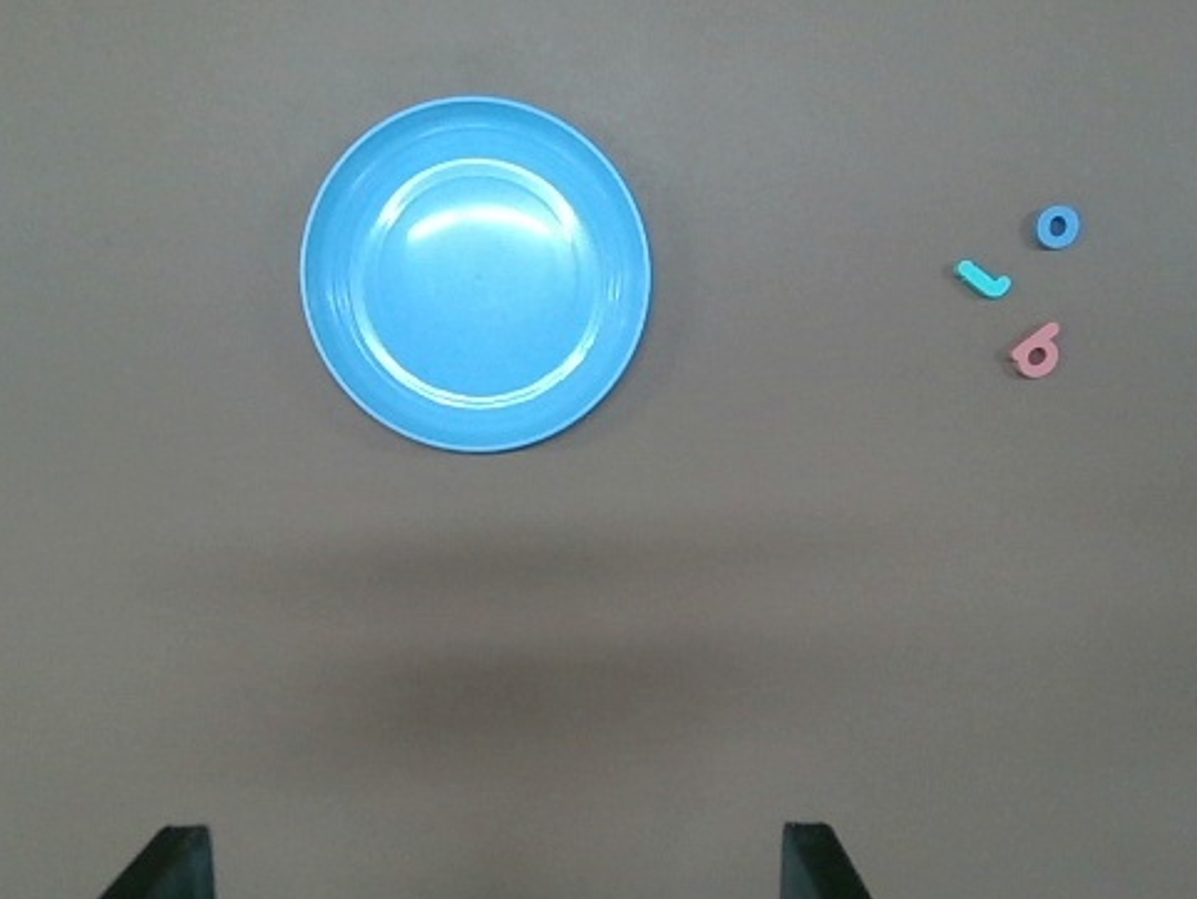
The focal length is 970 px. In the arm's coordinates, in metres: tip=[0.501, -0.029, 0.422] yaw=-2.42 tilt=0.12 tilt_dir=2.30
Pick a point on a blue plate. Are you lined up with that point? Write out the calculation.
Blue plate: at (475, 276)
Spot straight below the gripper: (543, 438)
Offset right in the image ≈ -0.039 m
Offset up in the image ≈ 0.097 m
Image right, in the arm's axes = (cos(yaw), sin(yaw)) = (cos(-2.42), sin(-2.42)) = (-0.751, -0.661)
Image up, in the arm's axes = (-sin(yaw), cos(yaw)) = (0.661, -0.751)
Move = offset right × image right + offset up × image up = -0.039 × (-0.751, -0.661) + 0.097 × (0.661, -0.751) = (0.093, -0.047) m
Goal = tip + move = (0.501, -0.029) + (0.093, -0.047) = (0.594, -0.076) m
Length of the move = √(0.093² + (-0.047)²) = 0.104 m
Lined up (within 0.02 m)? 0.104 ≥ 0.02, so no
